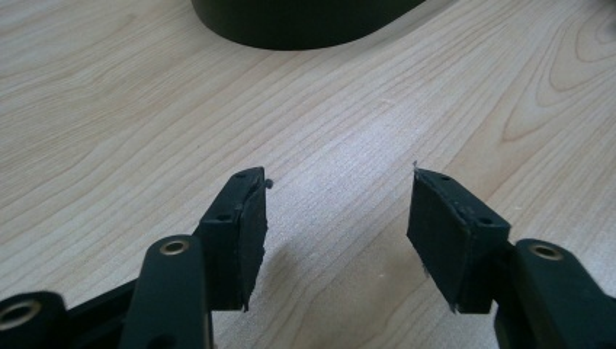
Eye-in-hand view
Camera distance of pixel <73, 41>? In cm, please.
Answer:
19.5
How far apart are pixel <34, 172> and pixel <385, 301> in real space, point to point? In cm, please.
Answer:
16.1
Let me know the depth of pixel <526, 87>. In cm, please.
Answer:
15.6
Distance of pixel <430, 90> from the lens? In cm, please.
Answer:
15.8
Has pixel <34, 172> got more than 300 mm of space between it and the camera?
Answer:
Nope
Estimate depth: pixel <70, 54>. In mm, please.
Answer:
188
